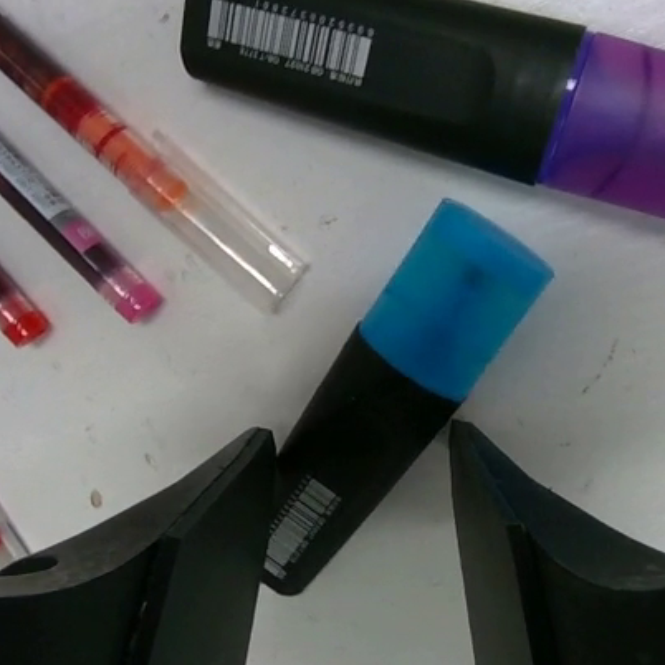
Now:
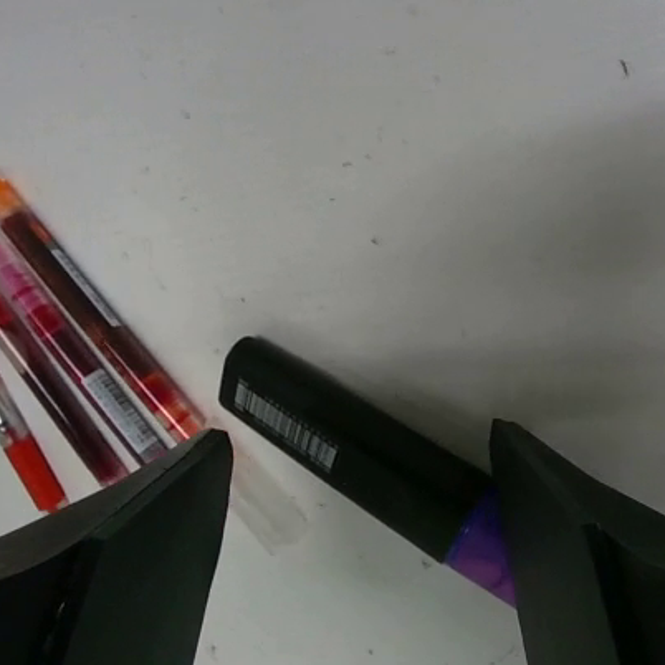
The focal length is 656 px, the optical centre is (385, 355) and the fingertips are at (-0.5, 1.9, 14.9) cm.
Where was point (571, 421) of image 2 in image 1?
out of view
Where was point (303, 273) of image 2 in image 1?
out of view
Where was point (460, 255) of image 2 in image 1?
out of view
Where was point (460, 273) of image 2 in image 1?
out of view
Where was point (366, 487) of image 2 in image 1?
[421, 81]
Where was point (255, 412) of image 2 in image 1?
[241, 38]
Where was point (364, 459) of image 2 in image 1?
[414, 27]
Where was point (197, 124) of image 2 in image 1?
out of view
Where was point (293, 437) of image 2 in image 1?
[302, 51]
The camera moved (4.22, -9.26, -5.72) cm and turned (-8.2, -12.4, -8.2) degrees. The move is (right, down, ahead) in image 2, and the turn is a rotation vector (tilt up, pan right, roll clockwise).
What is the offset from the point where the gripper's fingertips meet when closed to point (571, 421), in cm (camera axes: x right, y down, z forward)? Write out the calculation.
Match in image 1: out of view, so can't triangulate
Depth ~ 14.3 cm
Right of the camera = (x - centre x) * depth / focal length = (571 - 385) * 14.3 / 656 = 4.1 cm
Down from the camera = (y - centre y) * depth / focal length = (421 - 355) * 14.3 / 656 = 1.4 cm
From the fingertips = (right, down, depth) - fingertips = (4.1, 1.4, 14.3) - (-0.5, 1.9, 14.9) = (4.6, -0.5, -0.6) cm
Between the fingers? maybe
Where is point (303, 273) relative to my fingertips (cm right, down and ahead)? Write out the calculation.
Match in image 1: out of view, so can't triangulate
Depth ~ 16.0 cm
Right of the camera = (x - centre x) * depth / focal length = (303 - 385) * 16.0 / 656 = -2.0 cm
Down from the camera = (y - centre y) * depth / focal length = (273 - 355) * 16.0 / 656 = -2.0 cm
From the fingertips = (right, down, depth) - fingertips = (-2.0, -2.0, 16.0) - (-0.5, 1.9, 14.9) = (-1.5, -3.9, 1.1) cm
Between the fingers? no
